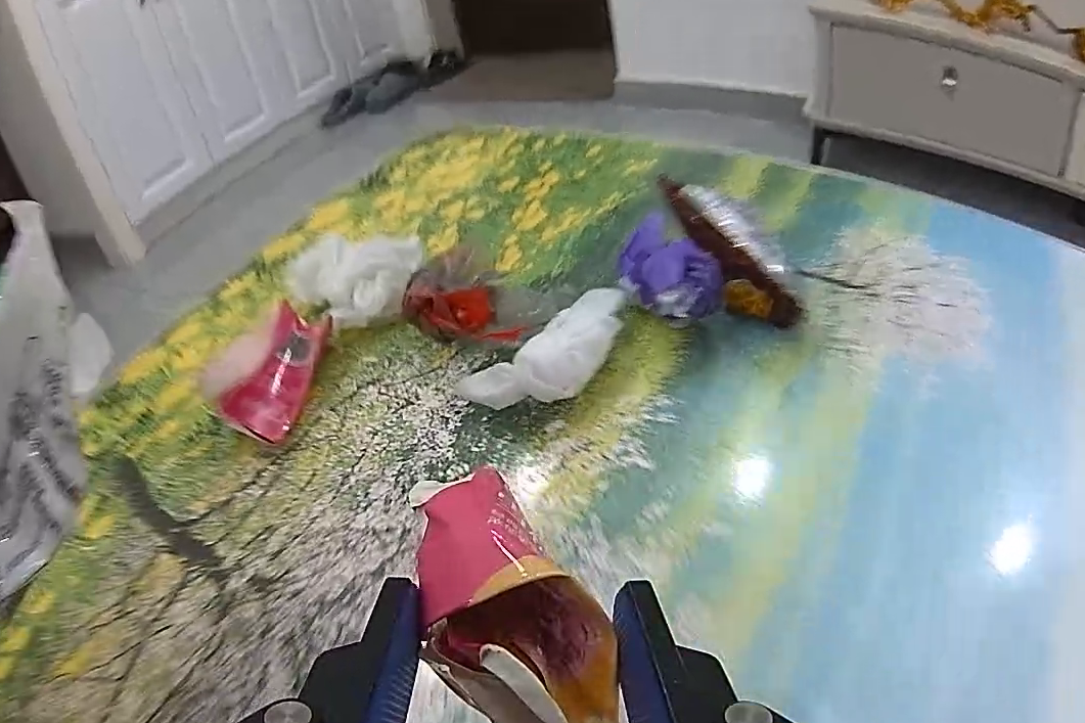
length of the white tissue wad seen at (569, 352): 6.4 centimeters
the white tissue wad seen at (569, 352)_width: 2.7 centimeters
